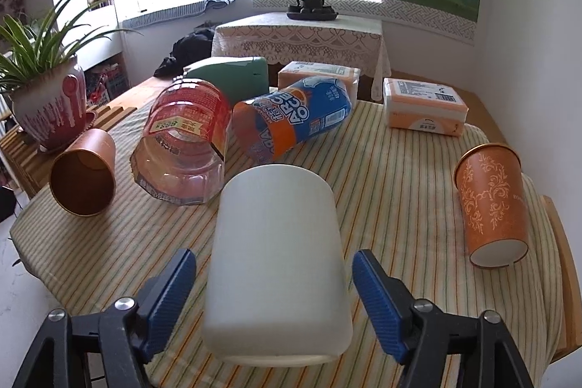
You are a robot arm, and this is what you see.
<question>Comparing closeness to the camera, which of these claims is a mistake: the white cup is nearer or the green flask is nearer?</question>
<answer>the green flask is nearer</answer>
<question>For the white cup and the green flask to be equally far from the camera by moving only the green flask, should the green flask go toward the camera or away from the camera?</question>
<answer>toward the camera</answer>
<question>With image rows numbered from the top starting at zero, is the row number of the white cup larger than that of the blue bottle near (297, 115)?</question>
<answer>yes</answer>
